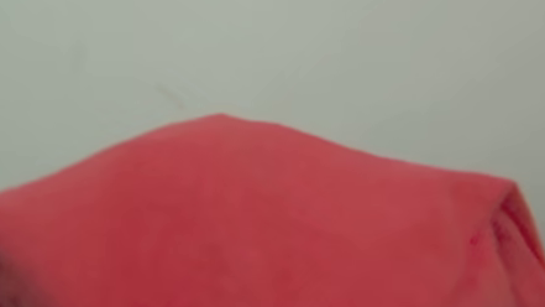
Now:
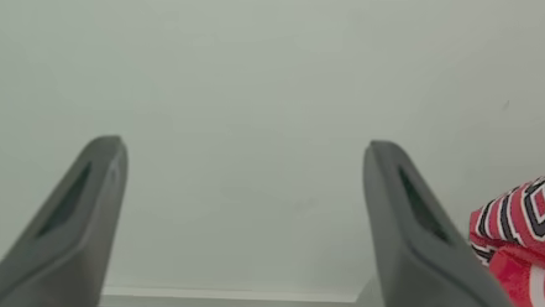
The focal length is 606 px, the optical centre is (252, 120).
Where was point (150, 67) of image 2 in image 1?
out of view
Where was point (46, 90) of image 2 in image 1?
out of view
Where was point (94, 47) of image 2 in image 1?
out of view
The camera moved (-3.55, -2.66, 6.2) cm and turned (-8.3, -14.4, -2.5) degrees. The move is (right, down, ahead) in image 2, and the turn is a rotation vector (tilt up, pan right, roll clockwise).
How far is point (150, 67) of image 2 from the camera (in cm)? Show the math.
In image 1: out of view, so can't triangulate
Estimated depth ≈ 66.7 cm
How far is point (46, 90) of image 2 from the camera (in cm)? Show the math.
In image 1: out of view, so can't triangulate
Estimated depth ≈ 68.9 cm
